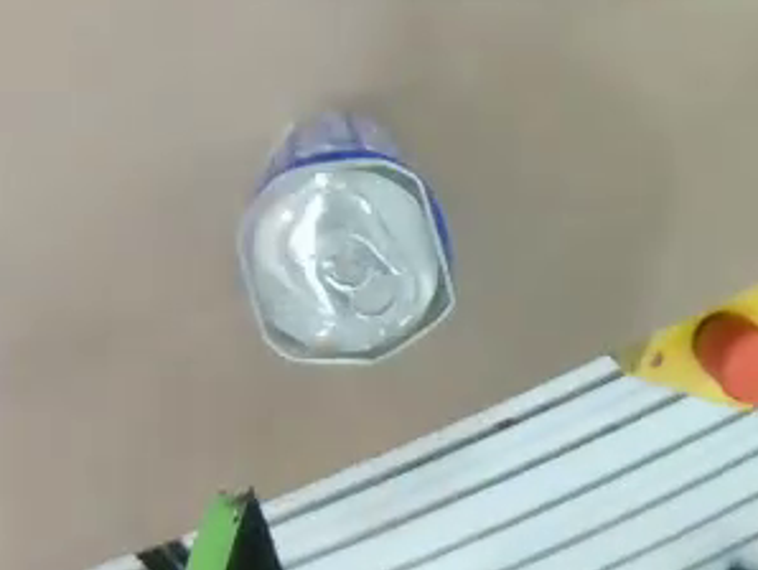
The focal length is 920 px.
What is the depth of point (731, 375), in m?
0.407
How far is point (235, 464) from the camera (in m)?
0.342
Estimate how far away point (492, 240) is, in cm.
35.3
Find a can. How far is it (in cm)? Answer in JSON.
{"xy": [344, 237], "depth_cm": 22.3}
